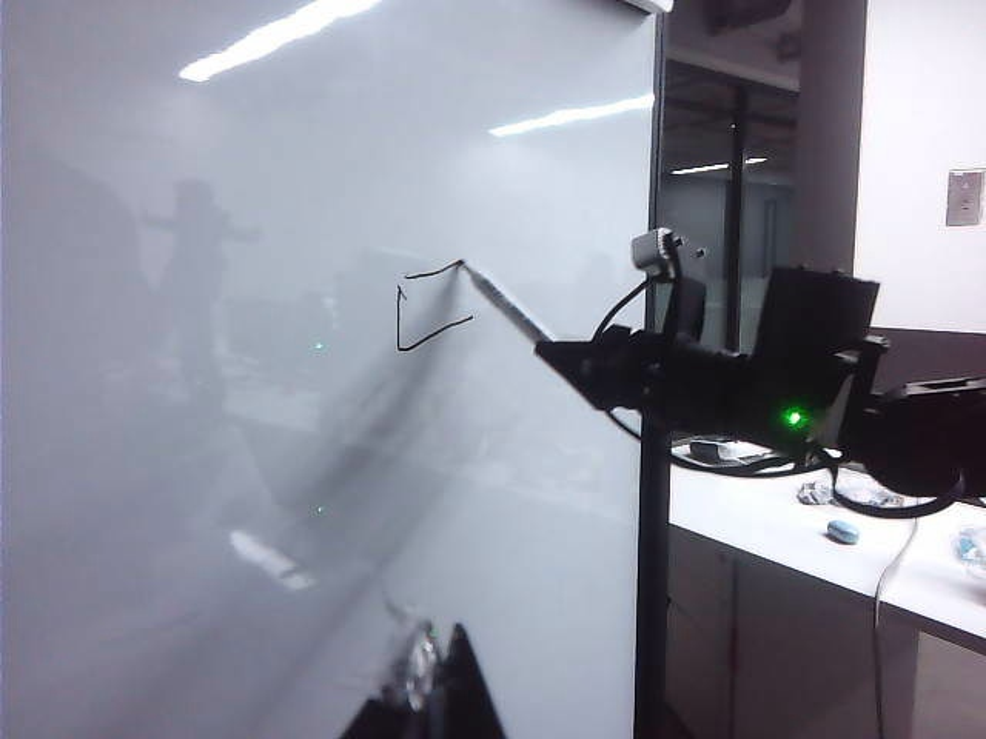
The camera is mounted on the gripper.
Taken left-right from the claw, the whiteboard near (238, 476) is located 17.6 cm left.
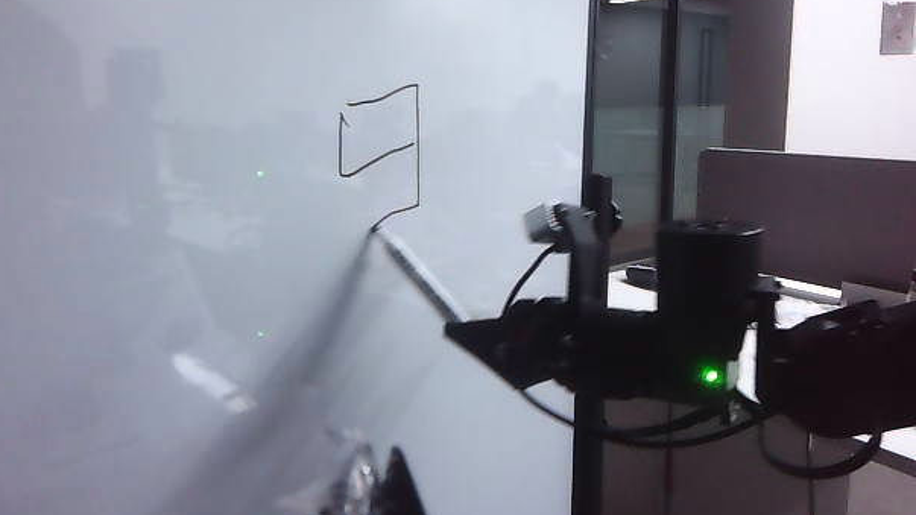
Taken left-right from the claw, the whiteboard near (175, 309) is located 17.7 cm left.
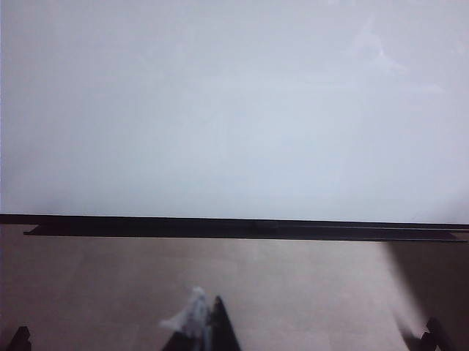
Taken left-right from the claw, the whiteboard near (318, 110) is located 10.0 cm right.
